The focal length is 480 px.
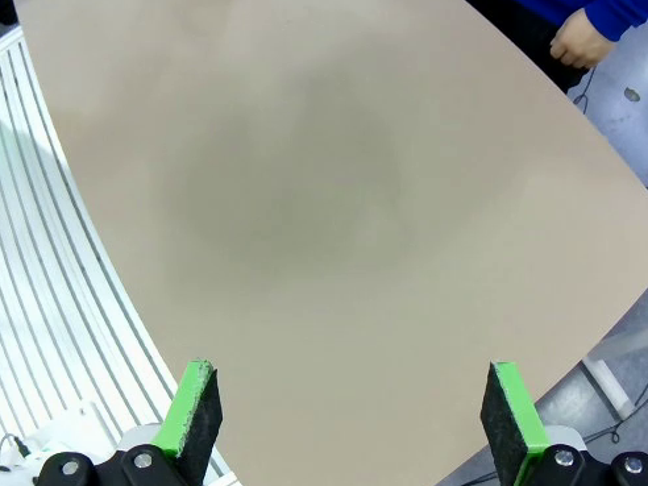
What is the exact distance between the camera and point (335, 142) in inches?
21.35

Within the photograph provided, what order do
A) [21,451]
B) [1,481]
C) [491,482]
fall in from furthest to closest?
[491,482], [21,451], [1,481]

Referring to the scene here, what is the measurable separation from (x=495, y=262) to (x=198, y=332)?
322 mm

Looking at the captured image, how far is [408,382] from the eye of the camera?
45.0cm

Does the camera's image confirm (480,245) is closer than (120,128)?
Yes

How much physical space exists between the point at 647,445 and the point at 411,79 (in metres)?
1.394

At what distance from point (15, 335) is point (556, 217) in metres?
0.760

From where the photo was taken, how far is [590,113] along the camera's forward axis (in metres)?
1.632

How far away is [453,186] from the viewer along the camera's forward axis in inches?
20.58

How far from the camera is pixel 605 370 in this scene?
1.247 m

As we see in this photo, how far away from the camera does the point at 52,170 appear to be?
69.6 centimetres

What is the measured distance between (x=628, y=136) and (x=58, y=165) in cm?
190.2

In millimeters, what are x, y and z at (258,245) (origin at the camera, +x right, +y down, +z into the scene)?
(-69, 3, 498)

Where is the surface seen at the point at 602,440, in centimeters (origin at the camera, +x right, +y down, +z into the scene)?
(85.0, 60.3, 119.5)

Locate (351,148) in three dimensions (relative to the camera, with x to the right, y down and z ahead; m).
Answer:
(0.031, -0.109, 0.540)

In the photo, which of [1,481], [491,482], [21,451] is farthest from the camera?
[491,482]

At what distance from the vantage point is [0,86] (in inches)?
30.64

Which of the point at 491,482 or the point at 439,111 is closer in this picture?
the point at 439,111

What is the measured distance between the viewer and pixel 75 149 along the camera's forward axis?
0.543 meters

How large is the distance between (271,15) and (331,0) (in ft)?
0.293

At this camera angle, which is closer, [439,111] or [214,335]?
[214,335]

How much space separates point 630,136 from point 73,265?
1912 millimetres

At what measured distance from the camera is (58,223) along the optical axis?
2.176 feet
